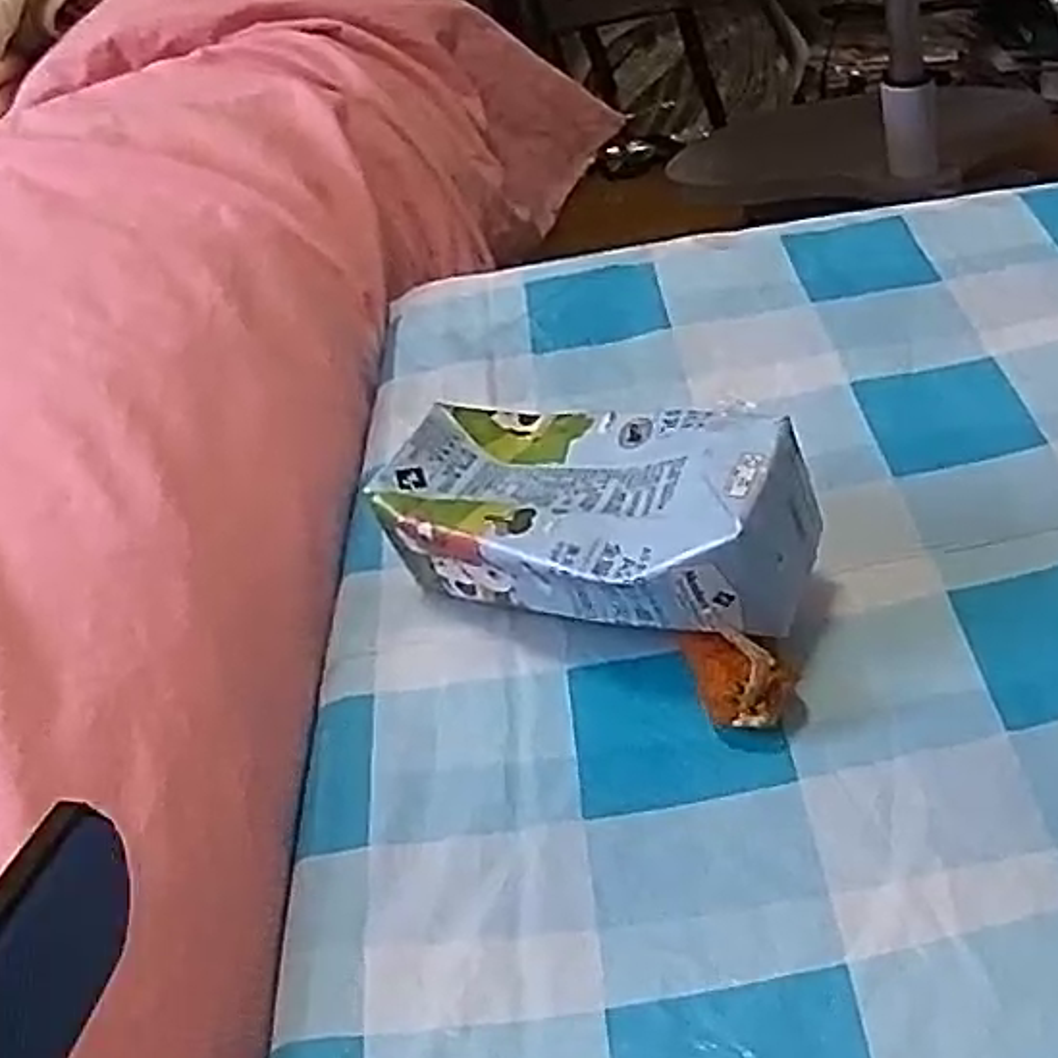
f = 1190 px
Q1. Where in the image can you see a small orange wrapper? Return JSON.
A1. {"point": [746, 677]}

